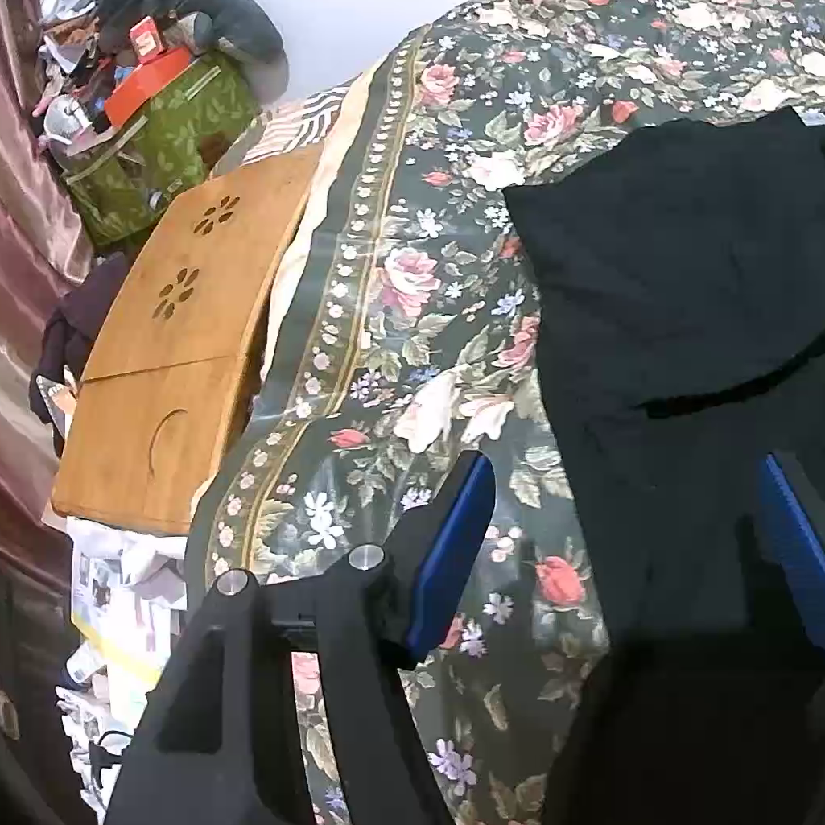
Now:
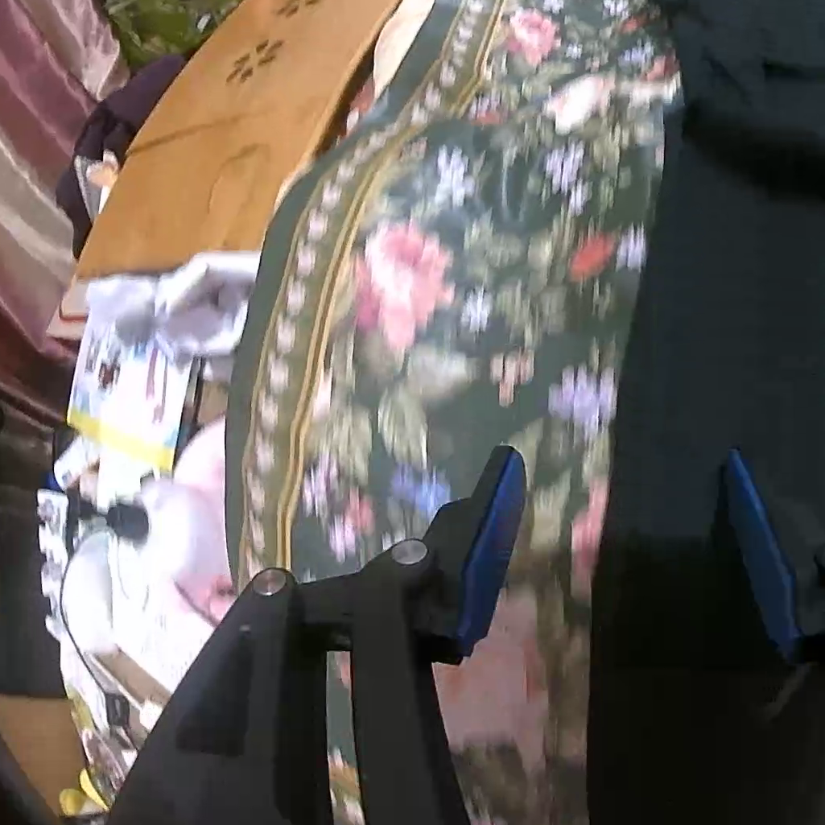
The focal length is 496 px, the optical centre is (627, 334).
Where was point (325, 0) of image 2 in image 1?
[237, 214]
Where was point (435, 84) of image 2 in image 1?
[312, 369]
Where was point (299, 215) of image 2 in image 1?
[205, 550]
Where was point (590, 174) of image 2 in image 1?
hidden
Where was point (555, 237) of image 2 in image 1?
hidden
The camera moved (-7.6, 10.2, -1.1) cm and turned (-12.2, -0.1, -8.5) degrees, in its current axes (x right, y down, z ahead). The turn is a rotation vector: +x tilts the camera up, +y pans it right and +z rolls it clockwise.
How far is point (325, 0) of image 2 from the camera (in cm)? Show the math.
In image 1: (237, 214)
Lens distortion: too large to triangulate
Depth by eye ~ 41.5 cm
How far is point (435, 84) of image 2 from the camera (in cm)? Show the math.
In image 1: (312, 369)
Lens distortion: too large to triangulate
Depth by eye ~ 28.9 cm
